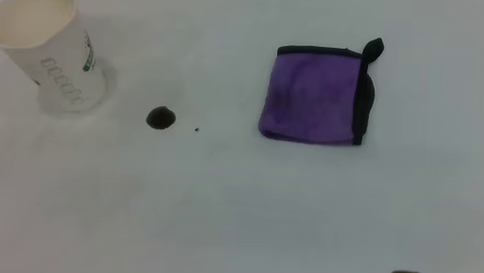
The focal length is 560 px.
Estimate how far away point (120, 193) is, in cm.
55.9
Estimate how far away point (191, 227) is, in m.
0.532
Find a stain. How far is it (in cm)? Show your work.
Location: (162, 117)
Opposite edges: (151, 127), (169, 109)
Apparent size = √((169 - 151)² + (127 - 109)²) = 25 px
True size ≈ 2.8 cm
Distance from the camera = focal length × true size / apparent size = 560 × 2.8 / 25 = 62.7 cm
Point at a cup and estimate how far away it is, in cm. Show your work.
Location: (51, 47)
Opposite edges: (20, 68), (88, 33)
Apparent size = √((88 - 20)² + (68 - 33)²) = 76 px
True size ≈ 7.2 cm
Distance from the camera = focal length × true size / apparent size = 560 × 7.2 / 76 = 53.1 cm
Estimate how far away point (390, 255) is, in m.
0.502
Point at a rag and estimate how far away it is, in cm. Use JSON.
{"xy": [317, 94], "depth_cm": 59.5}
